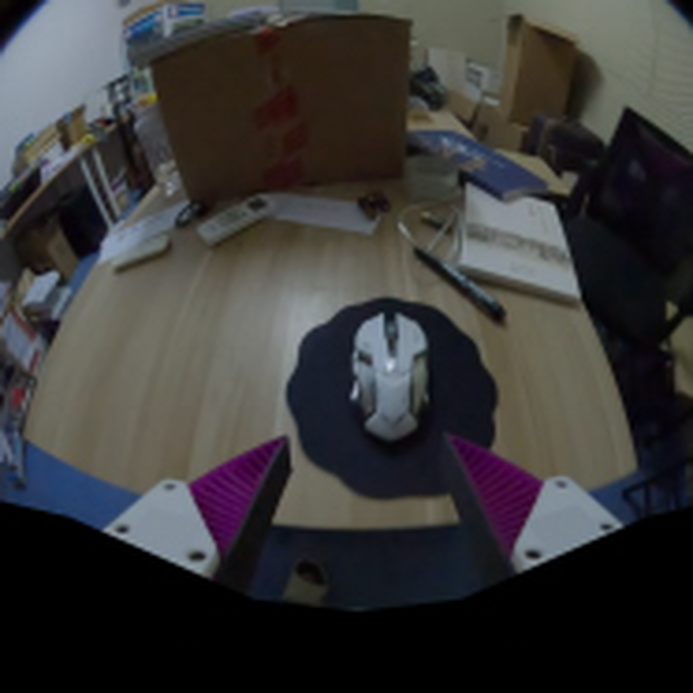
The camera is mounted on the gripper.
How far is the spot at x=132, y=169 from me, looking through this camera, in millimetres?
Approximately 1888mm.
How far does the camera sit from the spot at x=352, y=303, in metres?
0.372m.
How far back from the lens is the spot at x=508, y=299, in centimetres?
Close to 36.5cm.
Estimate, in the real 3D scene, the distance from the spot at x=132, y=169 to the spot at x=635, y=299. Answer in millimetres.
roughly 3156mm
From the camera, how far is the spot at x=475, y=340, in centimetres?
Roughly 33.6cm from the viewpoint.
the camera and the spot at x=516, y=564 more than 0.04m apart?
yep
